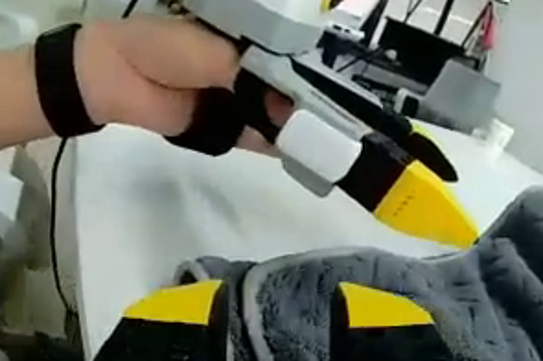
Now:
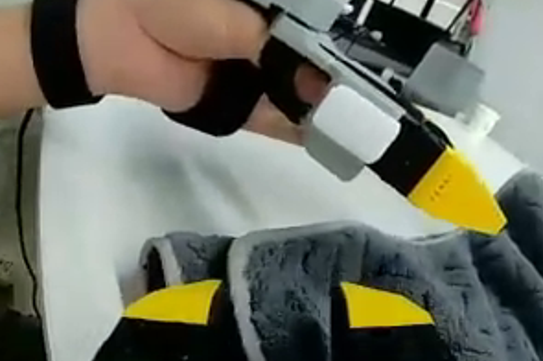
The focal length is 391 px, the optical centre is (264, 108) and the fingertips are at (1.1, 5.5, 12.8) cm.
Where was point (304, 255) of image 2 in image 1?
[319, 277]
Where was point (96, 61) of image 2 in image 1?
[94, 94]
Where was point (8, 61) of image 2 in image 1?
[16, 97]
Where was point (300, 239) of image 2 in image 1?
[315, 263]
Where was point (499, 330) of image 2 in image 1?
[505, 340]
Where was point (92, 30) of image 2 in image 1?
[88, 67]
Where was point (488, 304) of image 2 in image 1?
[495, 316]
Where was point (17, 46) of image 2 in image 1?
[23, 84]
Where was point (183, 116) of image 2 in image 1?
[179, 140]
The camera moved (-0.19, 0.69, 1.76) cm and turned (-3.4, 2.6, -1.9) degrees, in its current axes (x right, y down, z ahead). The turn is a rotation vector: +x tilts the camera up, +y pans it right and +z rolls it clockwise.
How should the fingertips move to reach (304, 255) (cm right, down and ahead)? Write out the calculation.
Same point in image 1: (319, 277)
Lens distortion: too large to triangulate
Depth by eye ≈ 16.0 cm
Right of the camera ≈ 1.7 cm
Down from the camera ≈ 6.4 cm
From the fingertips = (right, down, depth) - fingertips = (1.7, 6.4, 16.0) - (1.1, 5.5, 12.8) = (0.6, 0.9, 3.2) cm
Would the fingertips close on that exact spot? no
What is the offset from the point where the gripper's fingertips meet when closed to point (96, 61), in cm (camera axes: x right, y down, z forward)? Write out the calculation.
Same point in image 1: (94, 94)
Lens distortion: too large to triangulate
Depth by eye ≈ 16.6 cm
Right of the camera ≈ -7.7 cm
Down from the camera ≈ -2.1 cm
From the fingertips = (right, down, depth) - fingertips = (-7.7, -2.1, 16.6) - (1.1, 5.5, 12.8) = (-8.8, -7.6, 3.8) cm
Would the fingertips close on that exact spot? no
